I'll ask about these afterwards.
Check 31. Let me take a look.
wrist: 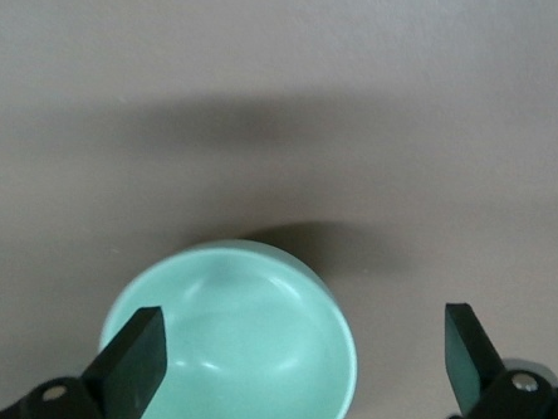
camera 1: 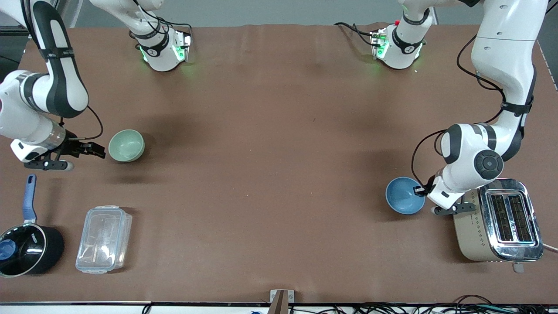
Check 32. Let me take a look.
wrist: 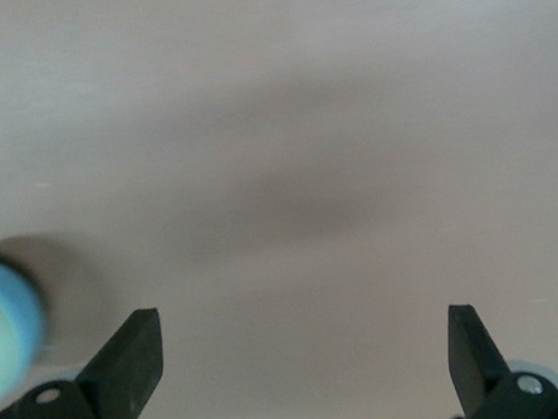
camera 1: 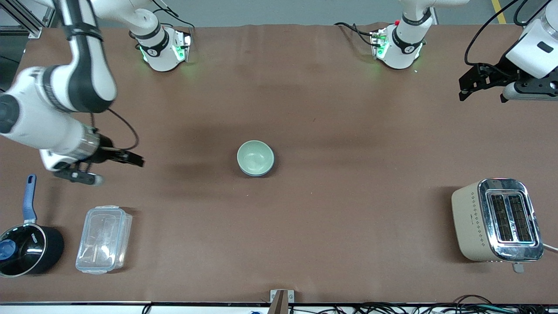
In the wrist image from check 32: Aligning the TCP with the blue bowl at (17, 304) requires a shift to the left.
